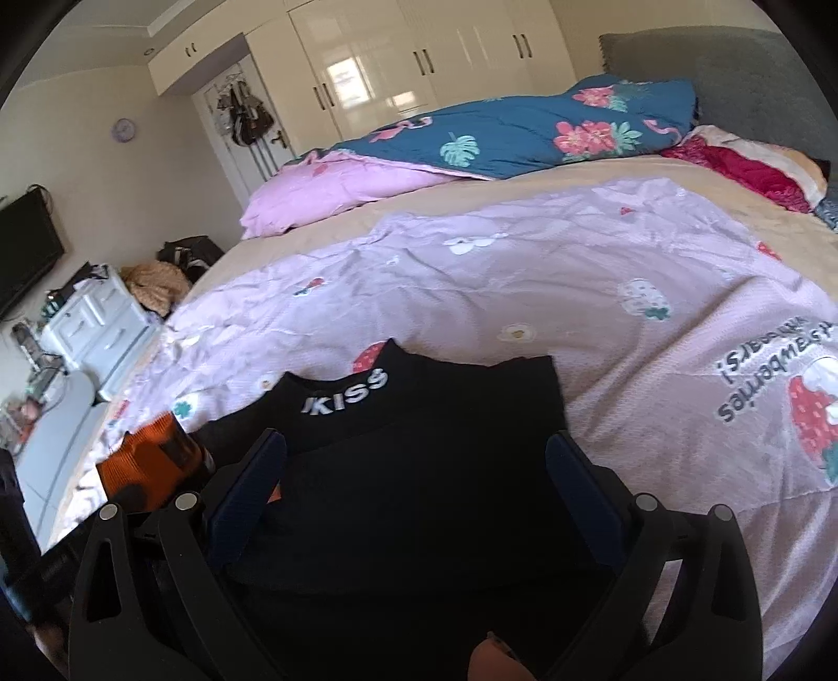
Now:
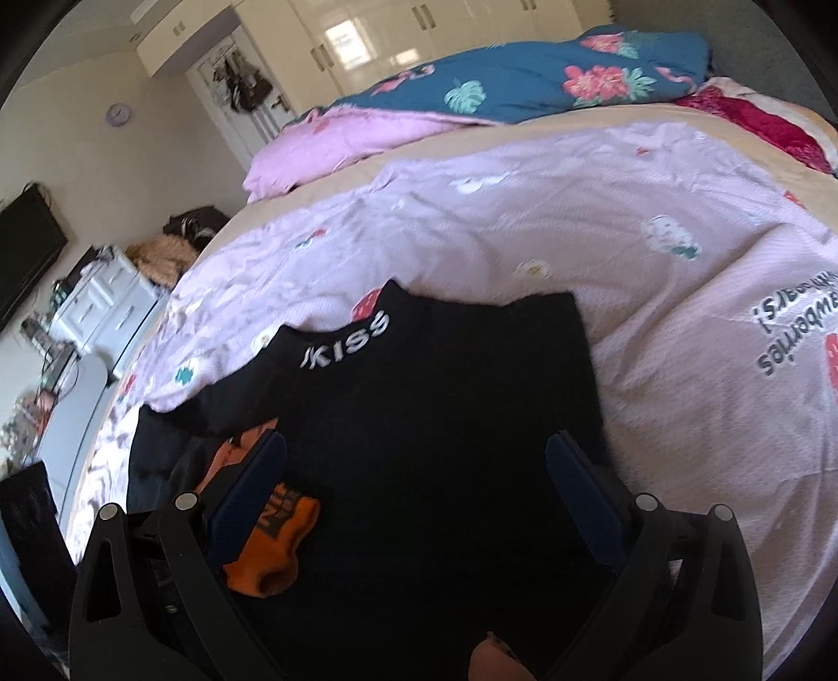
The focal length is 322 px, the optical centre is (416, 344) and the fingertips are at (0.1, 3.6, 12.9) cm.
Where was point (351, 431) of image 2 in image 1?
[353, 475]
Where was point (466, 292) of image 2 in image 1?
[457, 353]
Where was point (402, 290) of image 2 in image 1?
[399, 348]
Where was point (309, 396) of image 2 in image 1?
[311, 440]
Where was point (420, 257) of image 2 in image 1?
[415, 316]
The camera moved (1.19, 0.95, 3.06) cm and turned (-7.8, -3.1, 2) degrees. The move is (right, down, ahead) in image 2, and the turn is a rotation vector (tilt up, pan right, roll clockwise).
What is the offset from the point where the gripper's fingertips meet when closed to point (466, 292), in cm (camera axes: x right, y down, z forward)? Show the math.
Match in image 1: (457, 353)
Lens distortion: too large to triangulate
Depth ≈ 27.8 cm
Right of the camera = (x − centre x) × depth ÷ focal length = (466 − 416) × 27.8 ÷ 322 = 4.3 cm
Down from the camera = (y − centre y) × depth ÷ focal length = (292 − 344) × 27.8 ÷ 322 = -4.5 cm
Offset = (right, down, depth) − fingertips = (4.3, -4.5, 27.8) − (0.1, 3.6, 12.9) = (4.2, -8.1, 14.9) cm
Between the fingers? no
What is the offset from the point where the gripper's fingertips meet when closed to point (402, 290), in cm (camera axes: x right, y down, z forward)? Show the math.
Match in image 1: (399, 348)
Lens distortion: small
Without the rotation = (399, 348) rotated by (7.8, 3.1, -2) degrees = (416, 304)
Shift in x = 416 − 402 = 14 px
Pixels from centre = 416 − 416 = 0 px
Depth = (focal length × move right − pixels from centre × move ahead) ÷ shift = (322 × 1.19 − 0 × 3.06) ÷ 14 = (383.18 − 0) ÷ 14 = 383.18 ÷ 14 = 27.4 cm
Right of the camera = (x − centre x) × depth ÷ focal length = (402 − 416) × 27.4 ÷ 322 = -1.2 cm
Down from the camera = (y − centre y) × depth ÷ focal length = (290 − 344) × 27.4 ÷ 322 = -4.6 cm
Offset = (right, down, depth) − fingertips = (-1.2, -4.6, 27.4) − (0.1, 3.6, 12.9) = (-1.3, -8.2, 14.5) cm
Between the fingers? no
